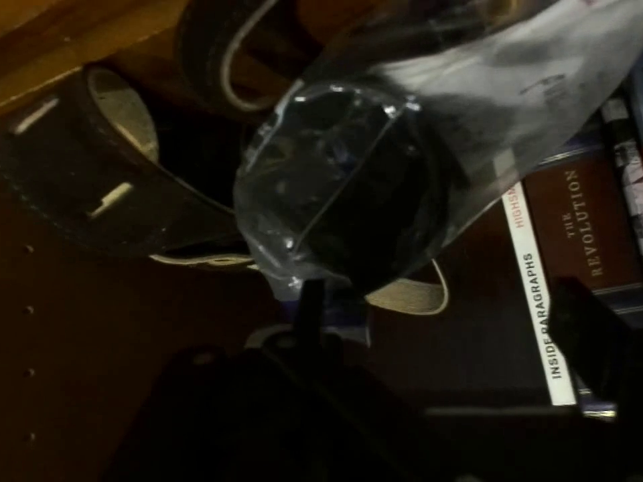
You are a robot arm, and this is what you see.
The slotted leather strap located at (x=76, y=168) lies at roughly 0.202 metres from the camera.
The depth of pixel (x=27, y=351) is 0.263 metres.
The distance from the camera to pixel (x=77, y=47) is 0.208 metres.
By my estimate, pixel (x=51, y=126) is 0.199 metres from the camera.
Taking depth into account, pixel (x=27, y=165) and the slotted leather strap located at (x=76, y=168) are 0.020 metres apart.
The nearer to the camera, of pixel (x=385, y=444) and pixel (x=27, y=165), is pixel (x=385, y=444).
From the lens, pixel (x=544, y=265) is about 0.246 metres away.
